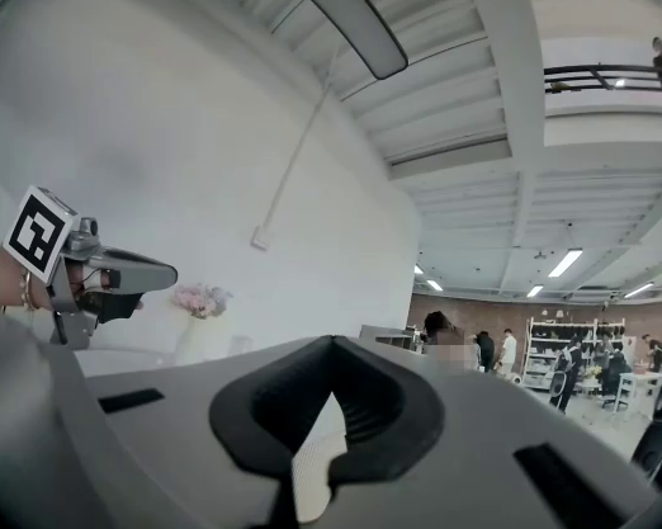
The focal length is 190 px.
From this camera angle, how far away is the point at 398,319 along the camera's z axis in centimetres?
207.4

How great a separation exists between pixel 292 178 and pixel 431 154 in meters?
1.37

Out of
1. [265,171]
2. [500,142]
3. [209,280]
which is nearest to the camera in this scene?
[209,280]

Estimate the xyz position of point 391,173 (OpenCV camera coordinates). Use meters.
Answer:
(0.618, -0.932, 1.774)

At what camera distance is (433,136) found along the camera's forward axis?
1.29m

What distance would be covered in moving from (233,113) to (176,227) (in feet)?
1.96

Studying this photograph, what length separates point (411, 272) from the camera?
89.71 inches

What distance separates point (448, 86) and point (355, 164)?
892mm

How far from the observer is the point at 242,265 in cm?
82.3

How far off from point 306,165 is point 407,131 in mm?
1010

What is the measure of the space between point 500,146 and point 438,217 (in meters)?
1.44

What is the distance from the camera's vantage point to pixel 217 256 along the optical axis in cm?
73.8

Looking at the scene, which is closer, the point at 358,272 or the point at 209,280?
the point at 209,280

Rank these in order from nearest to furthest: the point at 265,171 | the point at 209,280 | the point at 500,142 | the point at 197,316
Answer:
the point at 197,316, the point at 209,280, the point at 265,171, the point at 500,142

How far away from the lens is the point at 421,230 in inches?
115.87

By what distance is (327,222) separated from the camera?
3.921ft

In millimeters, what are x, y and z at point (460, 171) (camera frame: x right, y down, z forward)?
(1137, -792, 1353)

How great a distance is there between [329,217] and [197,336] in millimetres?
947

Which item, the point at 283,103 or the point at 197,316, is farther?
the point at 283,103

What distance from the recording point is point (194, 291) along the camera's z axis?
581 millimetres

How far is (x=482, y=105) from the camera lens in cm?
86.2

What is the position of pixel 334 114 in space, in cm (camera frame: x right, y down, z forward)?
(1.7, -110.0, 117.1)

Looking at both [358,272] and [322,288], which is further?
[358,272]
